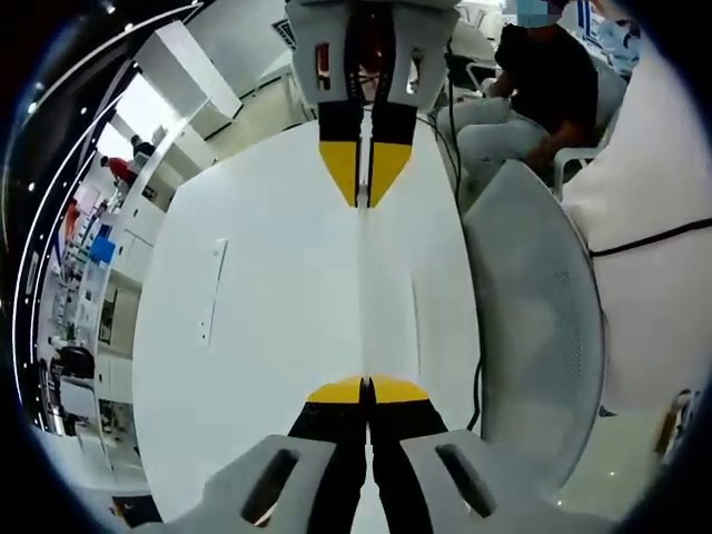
Depth reading at the surface at (334, 295), in m? Tell me briefly.
0.413 m, roughly.

How far back from the lens is the surface at (451, 201), in m? Tell me briefly.
0.416 m or so.

Check whether the surface at (531, 334) lies at a greater depth than the surface at (235, 239). Answer yes or no.
no

I'm checking: the surface at (237, 381) further than 0.9 m from the camera? Answer yes or no.
no

Distance from the surface at (334, 295) to the surface at (307, 436), in m? Tell me briefly.
About 0.354 m, straight-line.

Would the surface at (319, 284) be more than 0.83 m from the camera in this shot? Answer yes or no.
no

